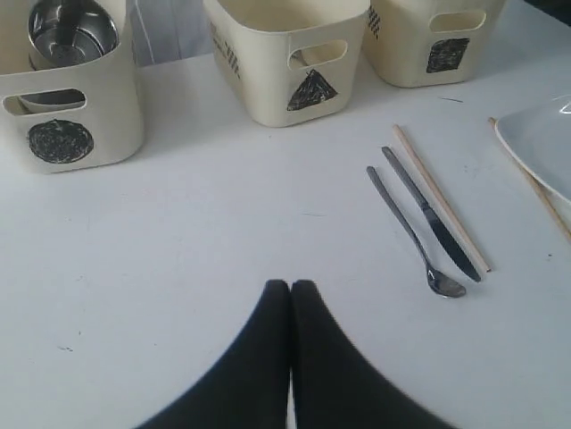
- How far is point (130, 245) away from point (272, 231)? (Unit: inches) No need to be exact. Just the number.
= 6
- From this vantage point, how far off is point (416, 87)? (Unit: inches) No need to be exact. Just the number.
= 27
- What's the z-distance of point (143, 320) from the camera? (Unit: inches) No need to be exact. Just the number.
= 16
